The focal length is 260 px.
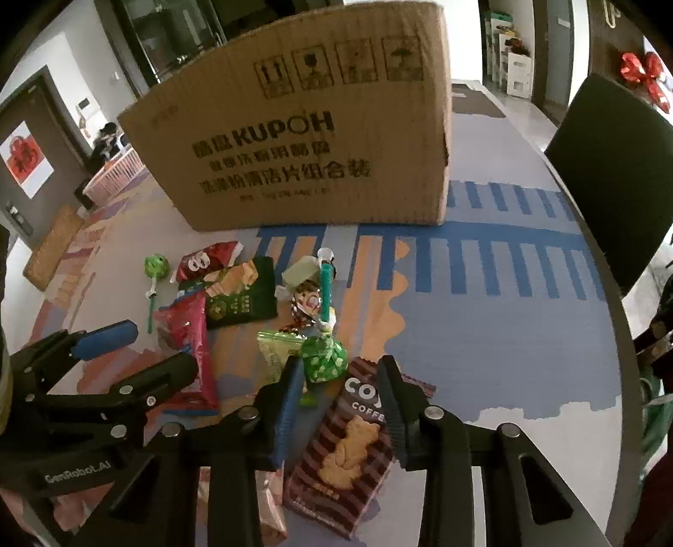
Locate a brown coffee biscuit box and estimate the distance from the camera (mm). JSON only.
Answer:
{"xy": [345, 451], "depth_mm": 104}

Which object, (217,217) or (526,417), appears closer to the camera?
(526,417)

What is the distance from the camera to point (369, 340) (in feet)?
0.474

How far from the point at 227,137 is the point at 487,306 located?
0.191 meters

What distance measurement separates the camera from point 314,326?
0.471 feet

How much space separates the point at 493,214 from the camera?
0.177 m

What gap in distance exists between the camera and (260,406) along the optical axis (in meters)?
0.079

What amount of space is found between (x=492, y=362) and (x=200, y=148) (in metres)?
0.225

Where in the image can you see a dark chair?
(615, 176)

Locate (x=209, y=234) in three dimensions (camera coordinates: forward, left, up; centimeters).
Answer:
(23.8, 12.4, 4.0)

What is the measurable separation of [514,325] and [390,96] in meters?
0.141

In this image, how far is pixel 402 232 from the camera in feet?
0.605

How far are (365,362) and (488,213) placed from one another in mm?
148

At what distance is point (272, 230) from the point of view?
0.711 ft

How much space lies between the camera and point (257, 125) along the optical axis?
5.23 inches

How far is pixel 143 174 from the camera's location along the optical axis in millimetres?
482

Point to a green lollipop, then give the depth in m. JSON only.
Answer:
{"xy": [324, 357], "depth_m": 0.122}

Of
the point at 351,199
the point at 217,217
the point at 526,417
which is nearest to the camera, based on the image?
the point at 526,417

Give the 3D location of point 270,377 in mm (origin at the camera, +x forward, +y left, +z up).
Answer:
(143, 39, -60)

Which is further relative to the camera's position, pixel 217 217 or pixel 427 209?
pixel 217 217
